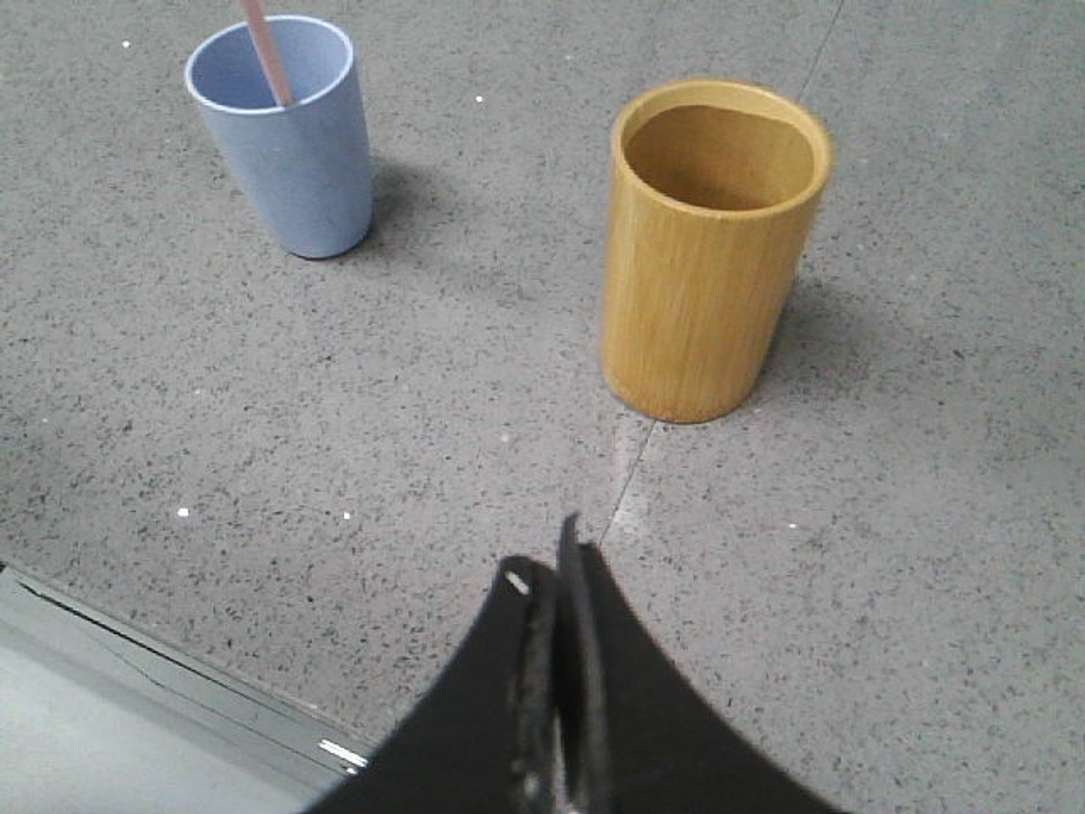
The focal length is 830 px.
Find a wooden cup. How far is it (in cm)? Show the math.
Pixel: (721, 165)
Edges: (706, 420), (725, 81)
Apparent size = √((725 - 706)² + (420 - 81)²) = 340 px
Actual size ≈ 14.8 cm
Distance = focal length · actual size / apparent size = 830 · 14.8 / 340 = 36.1 cm
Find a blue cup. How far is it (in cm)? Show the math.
Pixel: (299, 156)
Edges: (230, 168), (361, 100)
Apparent size = √((361 - 230)² + (168 - 100)²) = 148 px
Actual size ≈ 7.2 cm
Distance = focal length · actual size / apparent size = 830 · 7.2 / 148 = 40.4 cm
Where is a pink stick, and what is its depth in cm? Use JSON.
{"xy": [268, 43], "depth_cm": 35.2}
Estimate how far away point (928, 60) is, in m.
0.562
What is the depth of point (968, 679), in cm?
32.5
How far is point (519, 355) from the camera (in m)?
0.424
